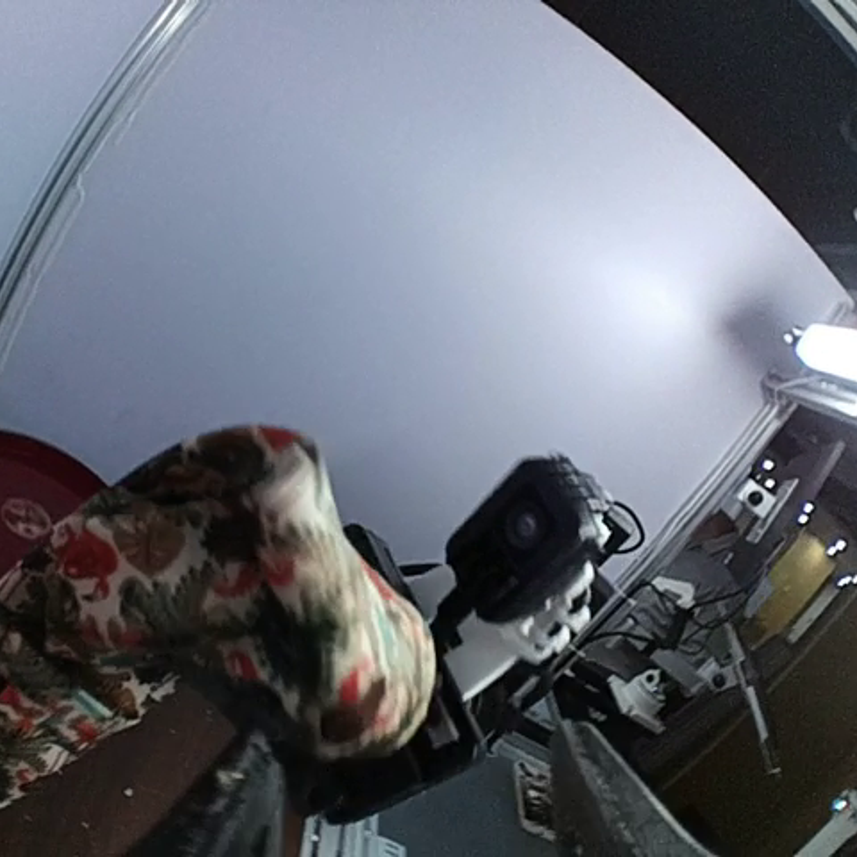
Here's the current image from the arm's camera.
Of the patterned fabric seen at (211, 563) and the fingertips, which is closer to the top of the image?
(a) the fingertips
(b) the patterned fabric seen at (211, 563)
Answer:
(b) the patterned fabric seen at (211, 563)
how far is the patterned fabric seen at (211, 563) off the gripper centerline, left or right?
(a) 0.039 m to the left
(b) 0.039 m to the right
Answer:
(a) 0.039 m to the left
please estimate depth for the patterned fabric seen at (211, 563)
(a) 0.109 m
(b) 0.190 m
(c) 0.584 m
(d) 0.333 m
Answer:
(a) 0.109 m
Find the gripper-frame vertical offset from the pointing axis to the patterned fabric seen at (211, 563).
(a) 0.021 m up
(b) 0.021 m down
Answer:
(a) 0.021 m up
